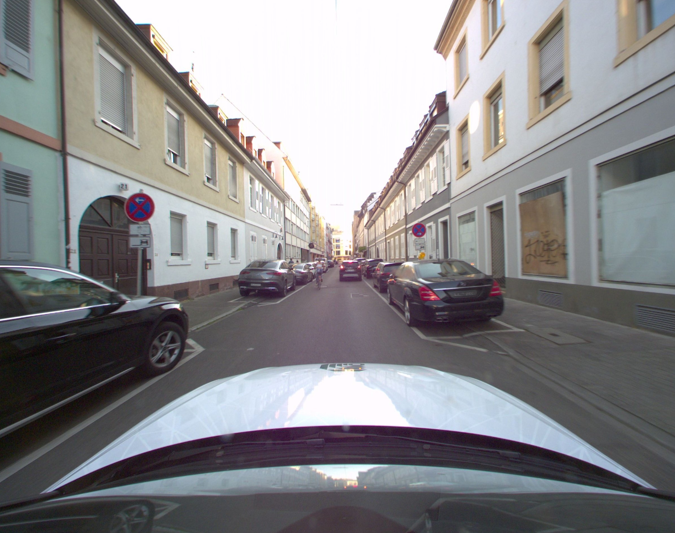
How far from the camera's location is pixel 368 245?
5686 cm

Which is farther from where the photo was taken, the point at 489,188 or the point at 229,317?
the point at 489,188

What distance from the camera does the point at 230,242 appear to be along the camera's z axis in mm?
14947

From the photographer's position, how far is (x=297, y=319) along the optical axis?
7.42m

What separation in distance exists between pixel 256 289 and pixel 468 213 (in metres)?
9.50

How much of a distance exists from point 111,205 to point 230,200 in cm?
783

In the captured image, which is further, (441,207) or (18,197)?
(441,207)

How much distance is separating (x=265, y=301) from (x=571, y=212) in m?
9.98

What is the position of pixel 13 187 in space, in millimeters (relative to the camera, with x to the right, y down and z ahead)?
(-6073, -1468, 5091)

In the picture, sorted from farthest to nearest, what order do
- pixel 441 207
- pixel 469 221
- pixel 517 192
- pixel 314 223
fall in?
1. pixel 314 223
2. pixel 441 207
3. pixel 469 221
4. pixel 517 192

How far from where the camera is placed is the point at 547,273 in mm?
7127

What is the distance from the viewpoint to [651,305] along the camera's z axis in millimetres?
4746

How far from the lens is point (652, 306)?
15.5ft

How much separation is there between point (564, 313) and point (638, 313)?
4.67 ft

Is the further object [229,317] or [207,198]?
[207,198]

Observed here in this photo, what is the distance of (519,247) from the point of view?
825 cm

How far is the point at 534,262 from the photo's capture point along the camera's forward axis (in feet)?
25.0

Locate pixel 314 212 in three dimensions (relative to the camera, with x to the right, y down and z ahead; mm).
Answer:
(-5584, -12488, 63733)

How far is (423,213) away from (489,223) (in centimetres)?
813

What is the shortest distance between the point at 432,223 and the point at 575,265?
10351mm

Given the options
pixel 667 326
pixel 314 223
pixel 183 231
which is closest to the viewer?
pixel 667 326

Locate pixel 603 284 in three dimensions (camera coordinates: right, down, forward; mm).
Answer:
(5461, 365, 5603)

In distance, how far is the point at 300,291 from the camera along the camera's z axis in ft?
49.1
